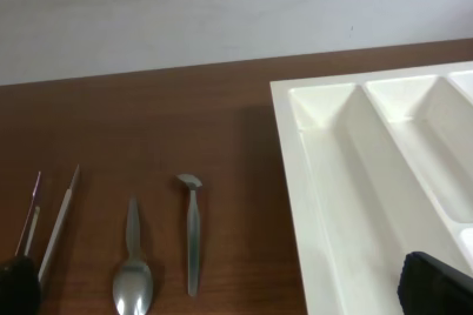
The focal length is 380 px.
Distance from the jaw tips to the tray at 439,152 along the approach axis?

25.6 cm

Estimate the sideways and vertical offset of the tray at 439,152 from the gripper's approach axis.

21.0 cm right / 10.1 cm down

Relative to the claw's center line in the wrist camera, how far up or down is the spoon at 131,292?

13.5 cm down

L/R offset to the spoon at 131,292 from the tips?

6.2 cm left

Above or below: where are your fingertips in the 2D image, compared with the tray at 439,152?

below

